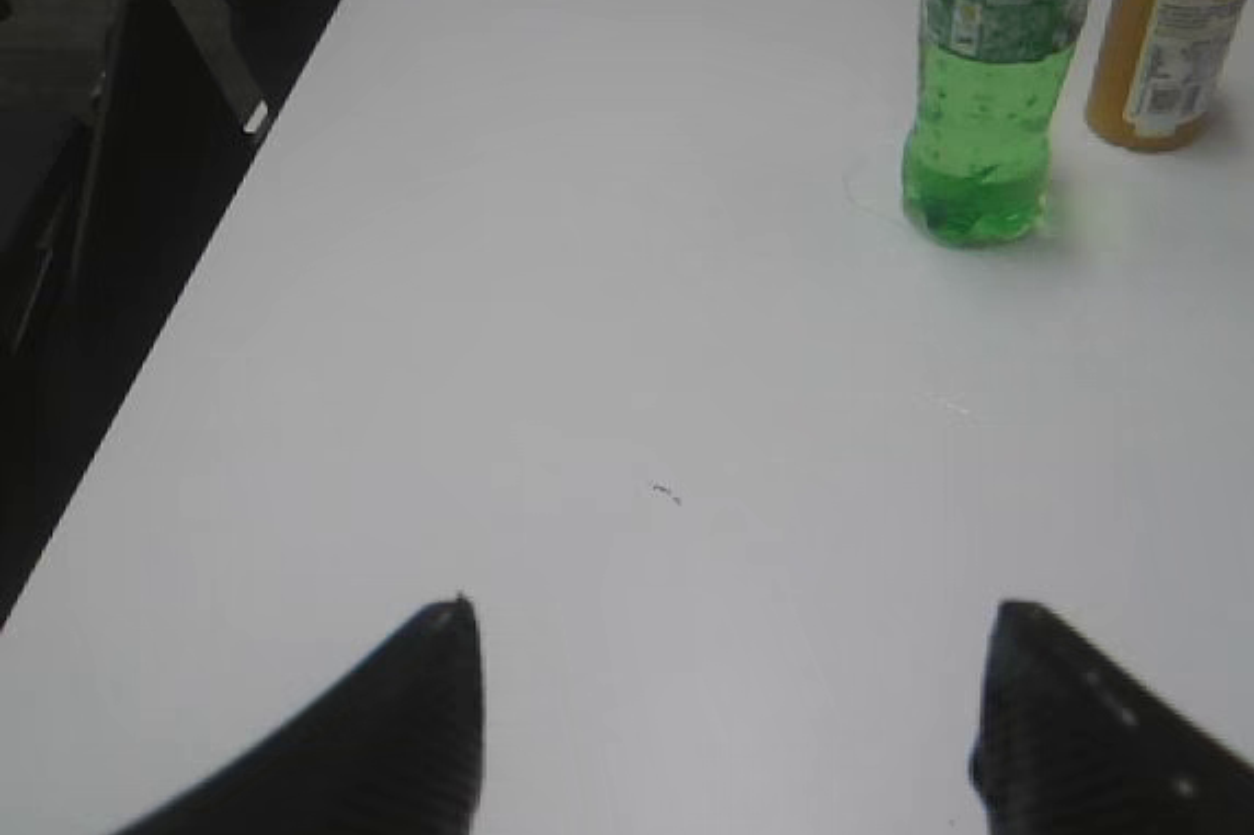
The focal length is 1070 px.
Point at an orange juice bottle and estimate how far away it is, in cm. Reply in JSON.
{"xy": [1180, 20], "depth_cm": 44.6}
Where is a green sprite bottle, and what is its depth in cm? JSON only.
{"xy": [989, 88], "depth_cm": 40.4}
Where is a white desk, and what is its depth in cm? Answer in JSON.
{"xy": [549, 296], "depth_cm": 47.1}
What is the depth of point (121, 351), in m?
0.597
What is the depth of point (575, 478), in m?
0.409
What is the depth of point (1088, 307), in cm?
44.4
